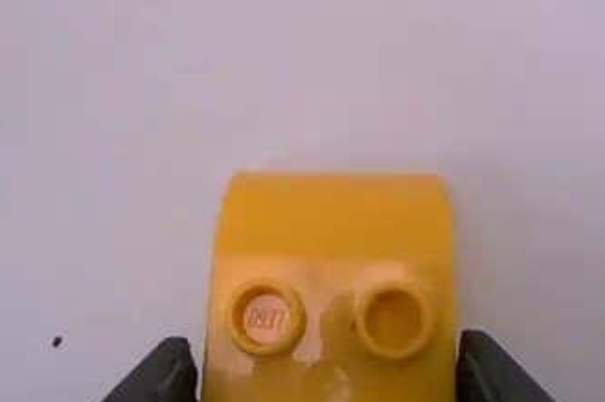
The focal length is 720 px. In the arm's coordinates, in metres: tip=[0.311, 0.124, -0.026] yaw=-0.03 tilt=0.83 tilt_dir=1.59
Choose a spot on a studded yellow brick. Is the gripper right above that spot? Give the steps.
Studded yellow brick: at (330, 380)
Where the gripper would land: (327, 375)
Offset right in the image ≈ 0.001 m
Offset up in the image ≈ -0.001 m
Image right, in the arm's axes = (cos(yaw), sin(yaw)) = (cos(-0.03), sin(-0.03)) = (1.000, -0.030)
Image up, in the arm's axes = (-sin(yaw), cos(yaw)) = (0.030, 1.000)
Move = offset right * image right + offset up * image up = 0.001 * (1.000, -0.030) + (-0.001) * (0.030, 1.000) = (0.001, -0.001) m
Target = tip + move = (0.311, 0.124) + (0.001, -0.001) = (0.312, 0.123) m
Distance to move = sqrt(0.001^2 + (-0.001)^2) = 0.001 m
Lined up (within 0.02 m)? 0.001 < 0.02, so yes
